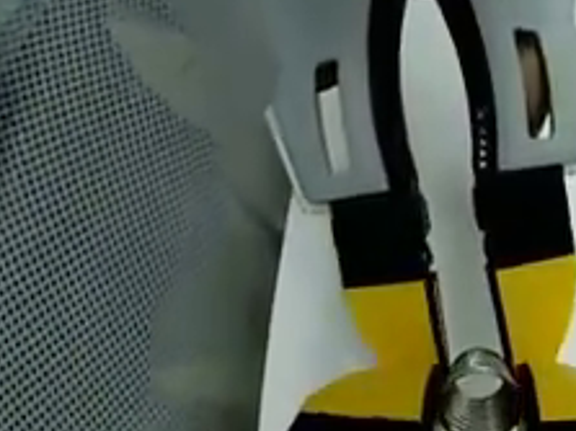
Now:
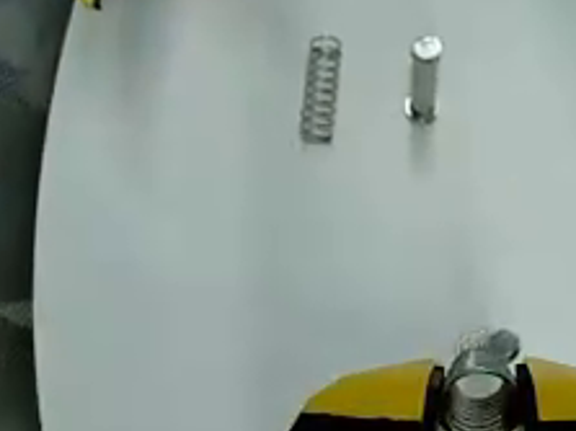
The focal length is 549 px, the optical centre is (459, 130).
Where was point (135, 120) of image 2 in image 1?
hidden
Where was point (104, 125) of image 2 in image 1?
hidden
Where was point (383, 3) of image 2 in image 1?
out of view
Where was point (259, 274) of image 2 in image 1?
hidden
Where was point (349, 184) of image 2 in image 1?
out of view
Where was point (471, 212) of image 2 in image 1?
out of view
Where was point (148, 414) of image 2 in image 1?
out of view
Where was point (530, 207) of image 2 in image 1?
out of view
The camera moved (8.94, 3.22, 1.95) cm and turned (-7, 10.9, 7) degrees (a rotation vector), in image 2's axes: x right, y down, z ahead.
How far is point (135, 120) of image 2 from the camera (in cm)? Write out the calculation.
Same point in image 1: hidden, so can't triangulate
Depth by eye ≈ 24.3 cm
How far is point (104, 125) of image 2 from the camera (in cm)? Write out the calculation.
Same point in image 1: hidden, so can't triangulate
Depth by eye ≈ 24.0 cm
